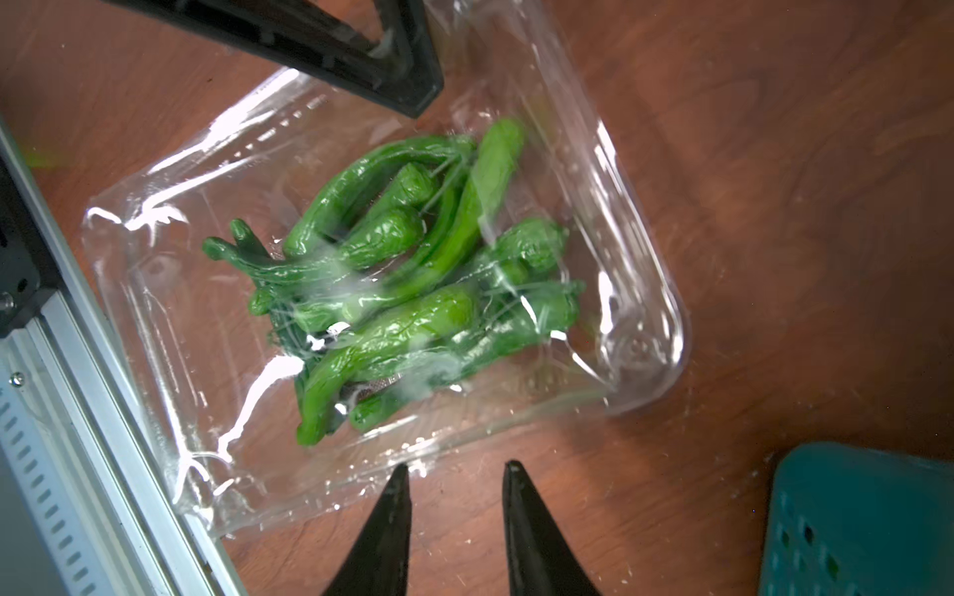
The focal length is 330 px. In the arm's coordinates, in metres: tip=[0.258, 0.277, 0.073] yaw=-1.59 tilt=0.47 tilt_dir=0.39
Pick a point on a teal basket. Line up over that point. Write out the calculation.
Teal basket: at (859, 537)
Where the gripper would land: (494, 409)
Gap right in the picture ≈ 0.104 m
Gap up in the picture ≈ -0.009 m
Picture right, in the arm's axes = (cos(yaw), sin(yaw)) = (cos(-1.59), sin(-1.59)) = (-0.019, -1.000)
Picture up, in the arm's axes = (-sin(yaw), cos(yaw)) = (1.000, -0.019)
Move = gap right × picture right + gap up × picture up = 0.104 × (-0.019, -1.000) + (-0.009) × (1.000, -0.019) = (-0.011, -0.104) m
Target = tip + move = (0.258, 0.277) + (-0.011, -0.104) = (0.247, 0.173) m
Length of the move = √((-0.011)² + (-0.104)²) = 0.105 m
Lined up before moving (within 0.02 m)? 0.105 ≥ 0.02, so no
